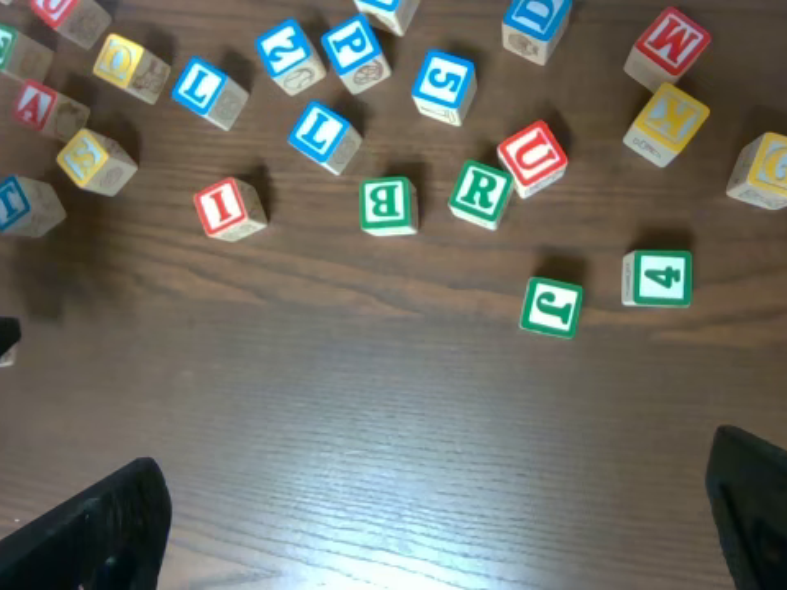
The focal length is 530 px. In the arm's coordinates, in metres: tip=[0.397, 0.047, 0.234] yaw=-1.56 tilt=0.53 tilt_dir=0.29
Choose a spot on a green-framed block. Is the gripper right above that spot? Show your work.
Green-framed block: pixel (553, 300)
Where the gripper would land: (482, 379)
Gap right in the image ≈ 0.041 m
Gap up in the image ≈ 0.048 m
Image right, in the arm's axes = (cos(yaw), sin(yaw)) = (cos(-1.56), sin(-1.56)) = (0.011, -1.000)
Image up, in the arm's axes = (-sin(yaw), cos(yaw)) = (1.000, 0.011)
Move = gap right × image right + gap up × image up = 0.041 × (0.011, -1.000) + 0.048 × (1.000, 0.011) = (0.048, -0.040) m
New position = tip + move = (0.397, 0.047) + (0.048, -0.040) = (0.445, 0.007) m
Length of the move = √(0.048² + (-0.040)²) = 0.062 m
Lined up (within 0.02 m)? 0.062 ≥ 0.02, so no
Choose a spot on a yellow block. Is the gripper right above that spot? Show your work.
Yellow block: pixel (120, 56)
Where the gripper would land: (482, 379)
Gap right in the image ≈ -0.238 m
Gap up in the image ≈ 0.210 m
Image right, in the arm's axes = (cos(yaw), sin(yaw)) = (cos(-1.56), sin(-1.56)) = (0.011, -1.000)
Image up, in the arm's axes = (-sin(yaw), cos(yaw)) = (1.000, 0.011)
Move = gap right × image right + gap up × image up = -0.238 × (0.011, -1.000) + 0.210 × (1.000, 0.011) = (0.207, 0.240) m
New position = tip + move = (0.397, 0.047) + (0.207, 0.240) = (0.604, 0.287) m
Length of the move = √(0.207² + 0.240²) = 0.317 m
Lined up (within 0.02 m)? 0.317 ≥ 0.02, so no
